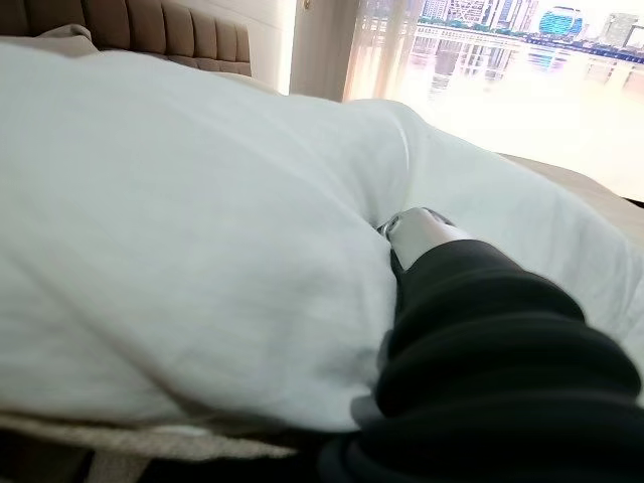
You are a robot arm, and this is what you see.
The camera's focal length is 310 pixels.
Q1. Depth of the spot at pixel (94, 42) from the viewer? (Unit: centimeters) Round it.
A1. 93

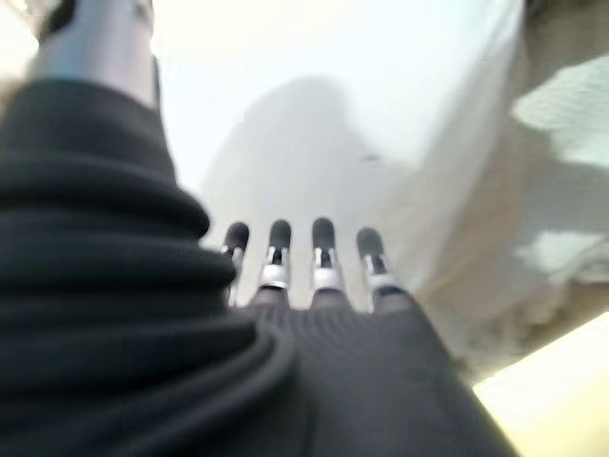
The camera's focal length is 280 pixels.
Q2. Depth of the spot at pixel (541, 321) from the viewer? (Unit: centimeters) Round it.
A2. 34

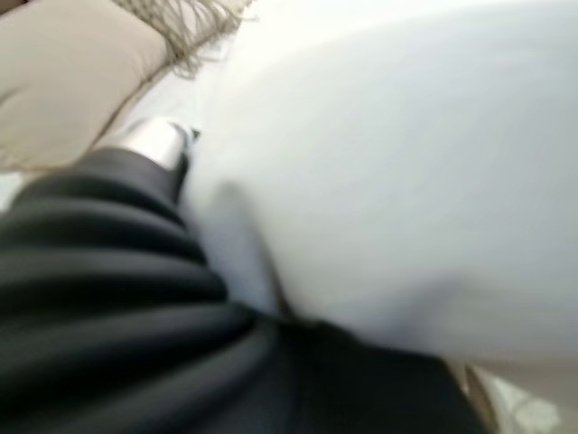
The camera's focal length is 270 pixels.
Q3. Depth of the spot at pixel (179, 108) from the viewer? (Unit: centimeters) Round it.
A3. 63

